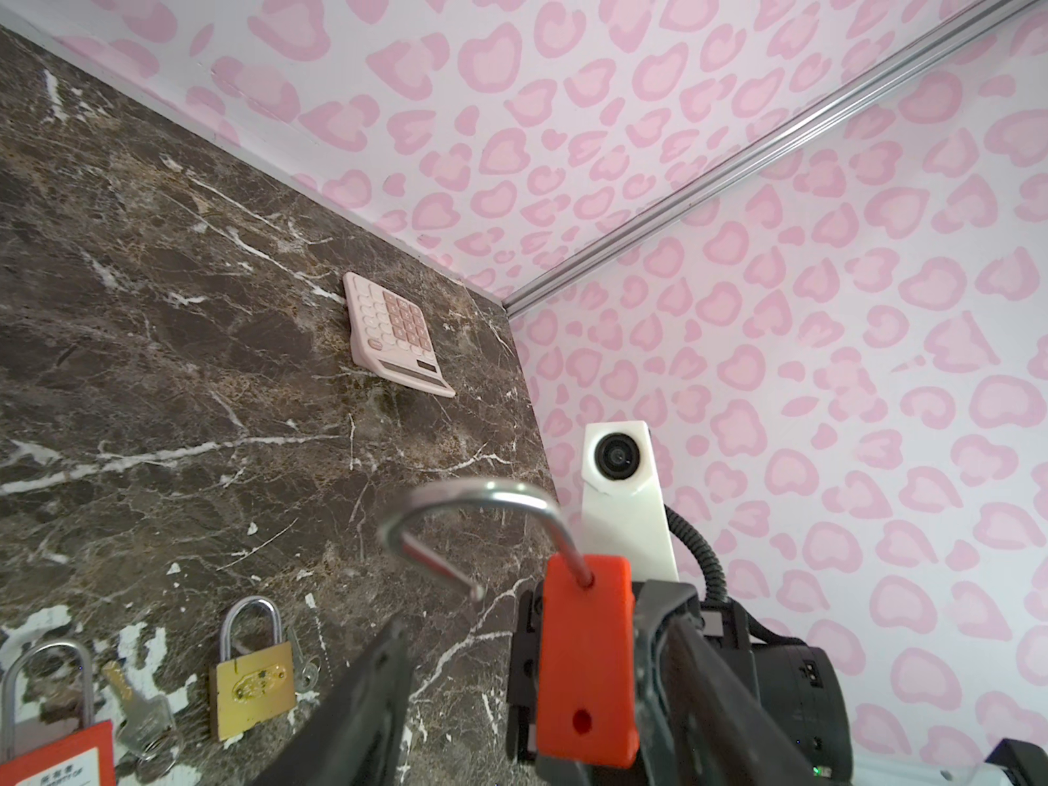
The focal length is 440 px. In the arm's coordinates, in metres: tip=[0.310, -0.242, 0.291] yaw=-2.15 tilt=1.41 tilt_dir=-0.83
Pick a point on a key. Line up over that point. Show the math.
Key: pixel (139, 708)
Where the gripper would land: (17, 781)
Error right in the picture ≈ 0.031 m
Error up in the picture ≈ 0.032 m
Picture right, in the arm's axes = (cos(yaw), sin(yaw)) = (cos(-2.15), sin(-2.15)) = (-0.547, -0.837)
Picture up, in the arm's axes = (-sin(yaw), cos(yaw)) = (0.837, -0.547)
Move = error right · picture right + error up · picture up = 0.031 · (-0.547, -0.837) + 0.032 · (0.837, -0.547) = (0.010, -0.043) m
New position = tip + move = (0.310, -0.242) + (0.010, -0.043) = (0.320, -0.285) m
Length of the move = √(0.010² + (-0.043)²) = 0.044 m
Lined up to begin with (within 0.02 m)? 0.044 ≥ 0.02, so no
